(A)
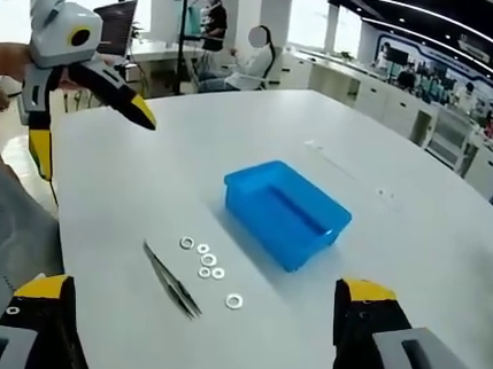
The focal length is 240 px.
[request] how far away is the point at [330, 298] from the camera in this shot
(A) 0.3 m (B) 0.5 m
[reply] A
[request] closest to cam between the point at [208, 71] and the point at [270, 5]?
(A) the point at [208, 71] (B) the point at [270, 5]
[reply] A
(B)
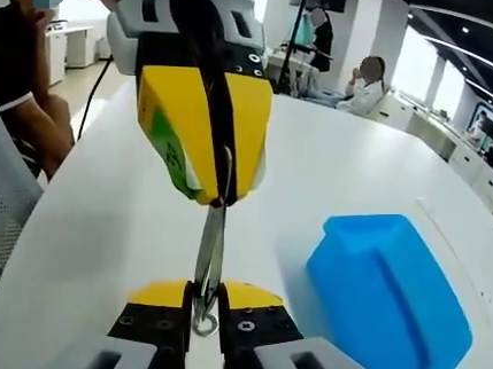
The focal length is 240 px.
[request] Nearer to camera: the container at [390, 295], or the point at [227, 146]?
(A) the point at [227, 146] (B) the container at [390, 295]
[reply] A
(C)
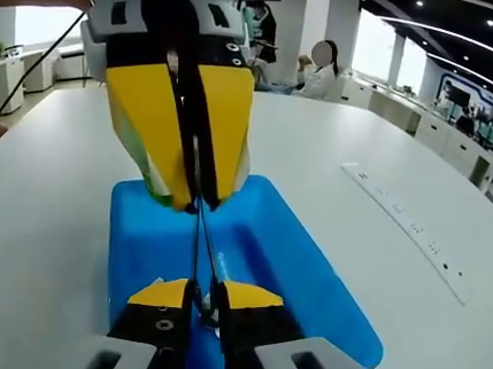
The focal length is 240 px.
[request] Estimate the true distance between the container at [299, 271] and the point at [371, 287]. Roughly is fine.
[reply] 0.1 m
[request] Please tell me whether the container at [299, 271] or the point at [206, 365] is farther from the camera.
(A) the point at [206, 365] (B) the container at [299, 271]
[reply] B
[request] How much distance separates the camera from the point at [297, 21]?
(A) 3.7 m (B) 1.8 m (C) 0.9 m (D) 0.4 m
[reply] A
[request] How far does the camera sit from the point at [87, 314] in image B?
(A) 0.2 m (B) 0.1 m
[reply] B
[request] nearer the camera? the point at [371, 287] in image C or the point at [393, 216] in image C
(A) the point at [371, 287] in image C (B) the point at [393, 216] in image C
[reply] A
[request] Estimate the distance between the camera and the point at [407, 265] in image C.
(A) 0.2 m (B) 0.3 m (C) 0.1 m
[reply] A
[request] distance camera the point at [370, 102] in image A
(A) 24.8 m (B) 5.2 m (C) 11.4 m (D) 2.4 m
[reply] D
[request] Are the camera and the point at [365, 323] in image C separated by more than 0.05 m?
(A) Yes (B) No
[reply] A
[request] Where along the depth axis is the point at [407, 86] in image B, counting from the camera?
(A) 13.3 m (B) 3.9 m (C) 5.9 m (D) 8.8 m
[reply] B
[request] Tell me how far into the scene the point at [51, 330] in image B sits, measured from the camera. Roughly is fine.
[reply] 0.1 m
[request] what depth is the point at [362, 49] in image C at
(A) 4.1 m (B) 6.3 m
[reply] A
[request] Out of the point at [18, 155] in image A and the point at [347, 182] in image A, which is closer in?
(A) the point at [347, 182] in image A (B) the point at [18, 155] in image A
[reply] A
